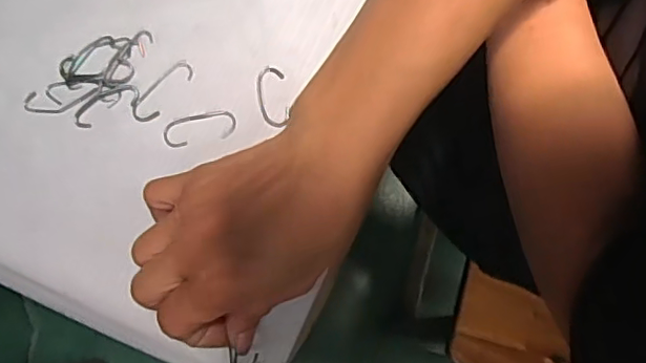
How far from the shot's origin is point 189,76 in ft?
1.139

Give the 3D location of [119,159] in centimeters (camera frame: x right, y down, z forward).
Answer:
(-11.4, -1.2, 33.5)

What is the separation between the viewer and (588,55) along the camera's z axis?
0.904 feet

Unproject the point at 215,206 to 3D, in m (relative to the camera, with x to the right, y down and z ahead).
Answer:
(-0.047, 0.011, 0.261)

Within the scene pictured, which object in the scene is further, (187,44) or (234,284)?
(187,44)

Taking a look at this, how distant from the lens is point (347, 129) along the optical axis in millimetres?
242

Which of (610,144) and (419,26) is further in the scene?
(610,144)

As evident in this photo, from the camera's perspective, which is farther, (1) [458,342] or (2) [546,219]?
(1) [458,342]

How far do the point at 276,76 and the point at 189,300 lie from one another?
5.60 inches

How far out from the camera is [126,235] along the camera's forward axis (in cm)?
32.3

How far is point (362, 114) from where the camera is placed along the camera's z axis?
24.0cm

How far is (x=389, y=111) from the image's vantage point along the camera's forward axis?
239 mm

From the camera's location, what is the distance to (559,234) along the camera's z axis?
24.9cm

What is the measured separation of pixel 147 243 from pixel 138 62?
119 millimetres

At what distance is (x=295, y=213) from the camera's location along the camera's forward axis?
251 mm

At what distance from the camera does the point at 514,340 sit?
1.557 ft

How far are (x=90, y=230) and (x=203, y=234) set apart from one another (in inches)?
3.84

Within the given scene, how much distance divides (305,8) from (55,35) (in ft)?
0.490

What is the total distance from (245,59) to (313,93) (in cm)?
10.6

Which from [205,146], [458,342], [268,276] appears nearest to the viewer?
[268,276]

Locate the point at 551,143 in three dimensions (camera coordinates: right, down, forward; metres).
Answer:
(0.101, -0.017, 0.266)

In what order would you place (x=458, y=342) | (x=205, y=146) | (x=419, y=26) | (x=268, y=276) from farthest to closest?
(x=458, y=342) → (x=205, y=146) → (x=268, y=276) → (x=419, y=26)

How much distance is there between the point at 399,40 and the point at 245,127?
5.27 inches
